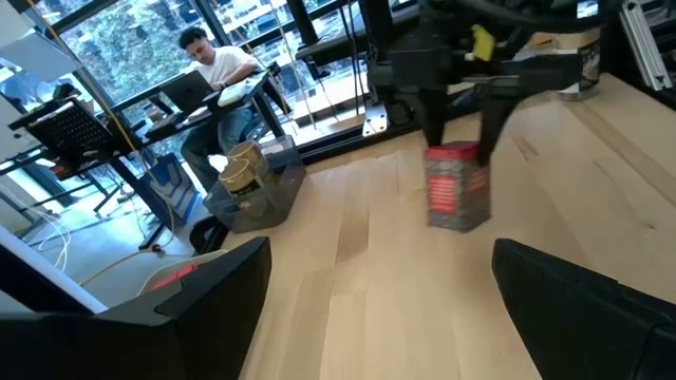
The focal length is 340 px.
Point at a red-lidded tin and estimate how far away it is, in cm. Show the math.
Pixel: (458, 179)
Edges: (456, 141), (460, 231)
Apparent span = sqrt((460 - 456)^2 + (231 - 141)^2) = 90 px
Real span: about 8.7 cm
Depth = focal length * real span / apparent span = 340 * 8.7 / 90 = 32.9 cm
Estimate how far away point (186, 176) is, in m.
3.07
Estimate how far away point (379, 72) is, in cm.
34.2
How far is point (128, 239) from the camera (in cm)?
300.5
